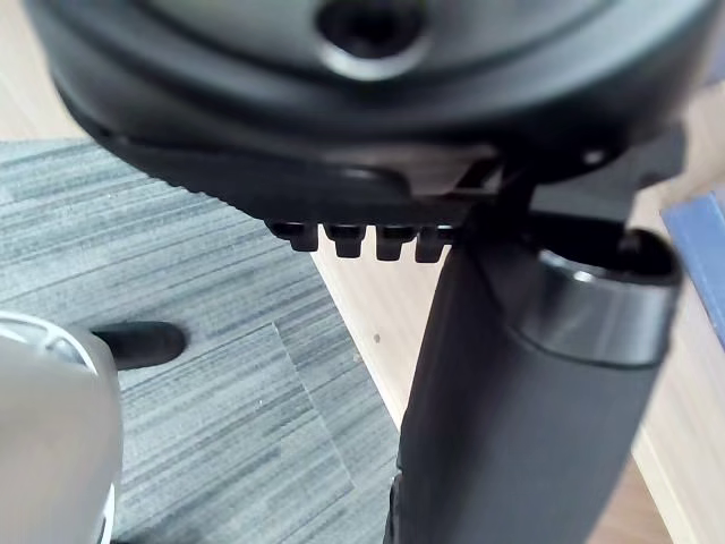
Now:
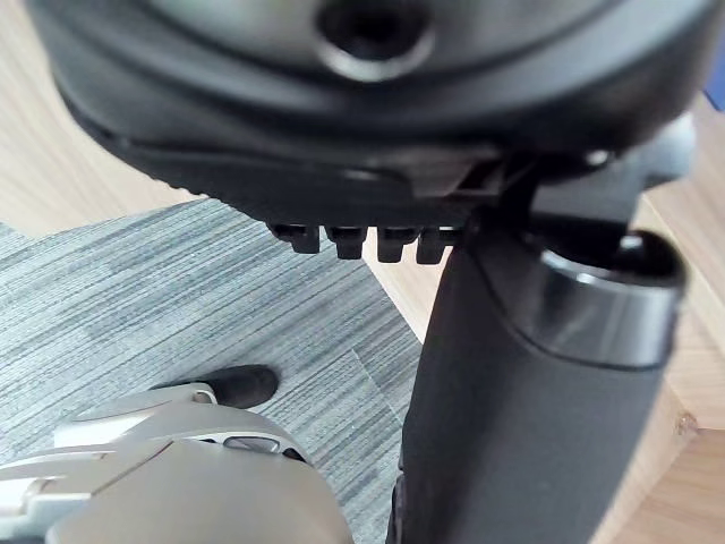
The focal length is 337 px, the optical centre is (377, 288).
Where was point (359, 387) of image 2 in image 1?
[274, 362]
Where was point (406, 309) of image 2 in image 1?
[336, 291]
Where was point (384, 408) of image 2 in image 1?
[298, 387]
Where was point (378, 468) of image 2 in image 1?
[282, 447]
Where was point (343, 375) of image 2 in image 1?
[259, 348]
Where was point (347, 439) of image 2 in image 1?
[252, 413]
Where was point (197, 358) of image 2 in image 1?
[96, 307]
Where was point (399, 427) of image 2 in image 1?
[310, 408]
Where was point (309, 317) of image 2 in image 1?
[231, 283]
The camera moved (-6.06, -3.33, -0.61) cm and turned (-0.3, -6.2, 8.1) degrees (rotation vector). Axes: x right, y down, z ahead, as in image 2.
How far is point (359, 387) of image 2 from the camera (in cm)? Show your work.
Same point in image 1: (274, 362)
Lens distortion: small
With the camera's turn undone = (274, 362) rotated by (0.3, 6.2, -8.1) degrees = (324, 369)
Disparity in x = 324 - 359 = -35 px
Pixels from centre = 324 - 377 = -53 px
Depth = (focal length · move right - pixels from centre · move ahead) / disparity = (337 · (-6.06) - (-53) · (-0.61)) / (-35) = (-2042.22 - 32.33) / (-35) = -2074.55 / (-35) = 59.3 cm
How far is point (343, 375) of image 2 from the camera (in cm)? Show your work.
Same point in image 1: (259, 348)
Lens distortion: small
With the camera's turn undone = (259, 348) rotated by (0.3, 6.2, -8.1) degrees = (308, 357)
Disparity in x = 308 - 343 = -35 px
Pixels from centre = 308 - 377 = -69 px
Depth = (focal length · move right - pixels from centre · move ahead) / disparity = (337 · (-6.06) - (-69) · (-0.61)) / (-35) = (-2042.22 - 42.09) / (-35) = -2084.31 / (-35) = 59.6 cm
